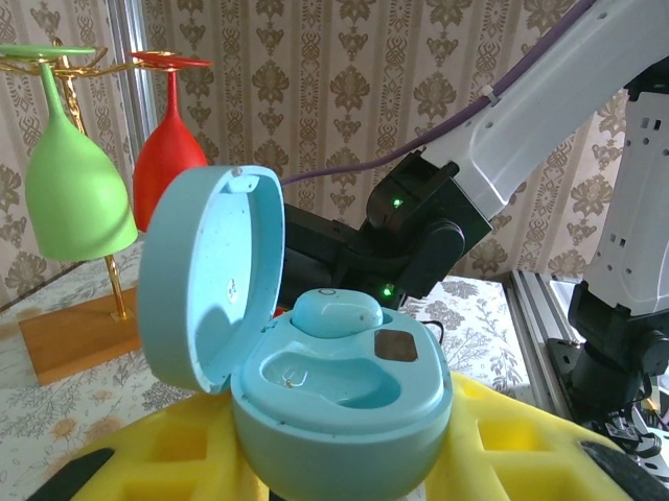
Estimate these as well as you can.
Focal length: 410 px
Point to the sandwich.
I don't see a sandwich.

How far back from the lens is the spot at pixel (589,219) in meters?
Roughly 0.689 m.

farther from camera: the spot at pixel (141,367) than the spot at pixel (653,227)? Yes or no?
yes

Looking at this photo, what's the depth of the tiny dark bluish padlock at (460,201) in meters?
I don't see any tiny dark bluish padlock in this image.

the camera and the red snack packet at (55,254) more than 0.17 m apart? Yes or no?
This image doesn't seem to have a red snack packet in it.

